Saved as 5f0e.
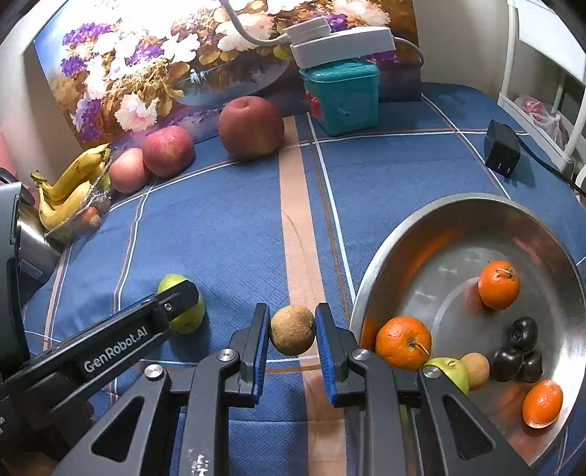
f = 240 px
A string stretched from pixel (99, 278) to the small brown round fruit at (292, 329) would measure 28.3 centimeters.
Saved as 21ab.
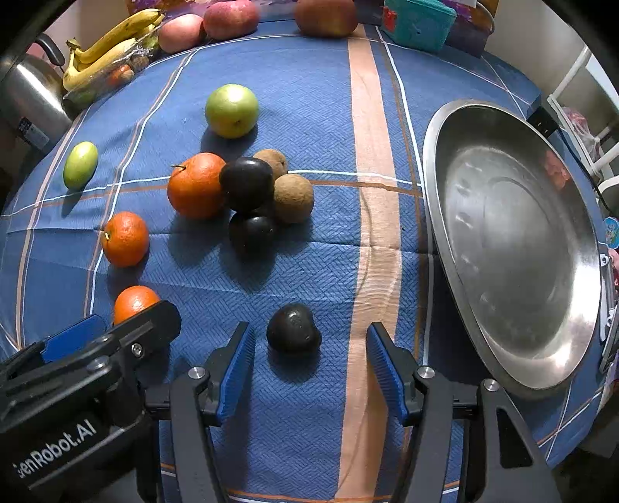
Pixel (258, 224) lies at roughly 11.4 centimeters from the camera.
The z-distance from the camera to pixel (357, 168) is 13.9 centimeters.
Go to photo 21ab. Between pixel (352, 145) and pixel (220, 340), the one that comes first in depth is pixel (220, 340).
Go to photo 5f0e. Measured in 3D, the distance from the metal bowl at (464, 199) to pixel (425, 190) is 5.0 centimeters.
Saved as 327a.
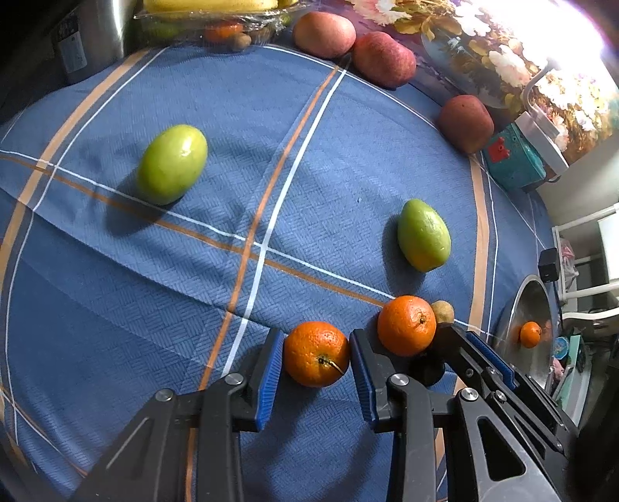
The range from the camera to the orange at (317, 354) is 11.0 centimeters.
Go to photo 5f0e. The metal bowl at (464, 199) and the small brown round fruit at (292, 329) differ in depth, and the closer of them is the small brown round fruit.
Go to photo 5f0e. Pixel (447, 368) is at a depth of 9.4 centimeters.
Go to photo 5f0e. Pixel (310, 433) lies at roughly 11.7 centimeters from the camera.
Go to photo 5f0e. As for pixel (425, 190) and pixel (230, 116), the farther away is pixel (230, 116).
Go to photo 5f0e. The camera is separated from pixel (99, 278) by 23.1 centimeters.
